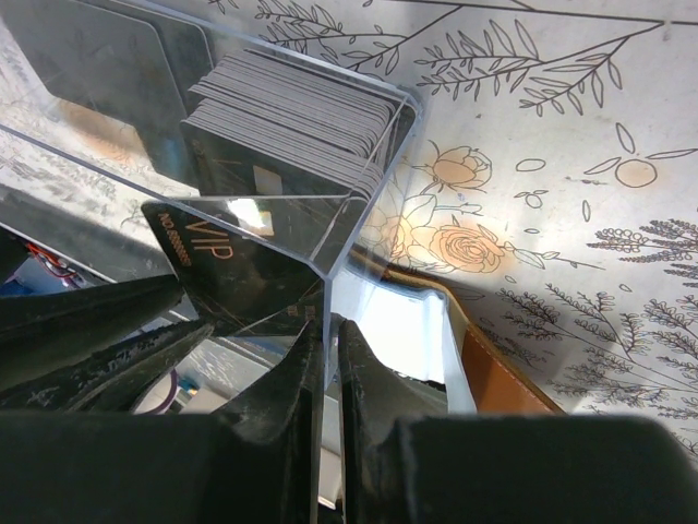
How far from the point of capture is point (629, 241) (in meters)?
0.139

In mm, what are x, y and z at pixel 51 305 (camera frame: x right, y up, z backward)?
(-77, -11, -119)

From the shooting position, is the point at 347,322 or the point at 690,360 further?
the point at 690,360

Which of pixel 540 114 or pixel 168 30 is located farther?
pixel 168 30

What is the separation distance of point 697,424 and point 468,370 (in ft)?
0.334

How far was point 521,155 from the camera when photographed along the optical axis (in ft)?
0.435

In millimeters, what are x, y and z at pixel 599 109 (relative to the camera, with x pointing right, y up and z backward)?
(59, 36, -112)

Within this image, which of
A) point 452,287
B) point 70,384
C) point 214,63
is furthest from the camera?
point 452,287

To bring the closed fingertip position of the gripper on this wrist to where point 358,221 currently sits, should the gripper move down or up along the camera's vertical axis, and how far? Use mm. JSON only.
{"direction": "up", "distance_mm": 30}

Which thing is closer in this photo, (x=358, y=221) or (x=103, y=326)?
(x=358, y=221)

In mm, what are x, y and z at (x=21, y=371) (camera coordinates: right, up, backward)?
(-86, -29, -119)

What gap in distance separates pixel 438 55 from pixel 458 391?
129 millimetres

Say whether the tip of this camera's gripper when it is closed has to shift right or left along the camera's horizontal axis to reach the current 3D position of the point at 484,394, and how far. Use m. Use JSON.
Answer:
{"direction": "right", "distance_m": 0.058}

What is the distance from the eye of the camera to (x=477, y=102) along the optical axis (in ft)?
0.411

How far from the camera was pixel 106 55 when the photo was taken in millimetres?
179

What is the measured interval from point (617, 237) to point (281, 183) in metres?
0.099

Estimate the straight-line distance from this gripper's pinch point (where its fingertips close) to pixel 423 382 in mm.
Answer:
170

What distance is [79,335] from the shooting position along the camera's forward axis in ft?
0.420

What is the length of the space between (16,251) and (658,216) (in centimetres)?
52.1

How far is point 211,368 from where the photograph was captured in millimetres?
545

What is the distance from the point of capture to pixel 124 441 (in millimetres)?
32

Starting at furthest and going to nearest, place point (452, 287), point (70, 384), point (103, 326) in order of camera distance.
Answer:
point (452, 287)
point (103, 326)
point (70, 384)

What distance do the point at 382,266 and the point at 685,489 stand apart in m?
0.168

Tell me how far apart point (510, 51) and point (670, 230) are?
67mm

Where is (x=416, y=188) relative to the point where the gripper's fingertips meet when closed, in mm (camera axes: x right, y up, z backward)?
(28, 45, -14)

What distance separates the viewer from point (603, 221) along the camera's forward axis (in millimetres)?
138

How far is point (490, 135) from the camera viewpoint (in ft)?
0.432
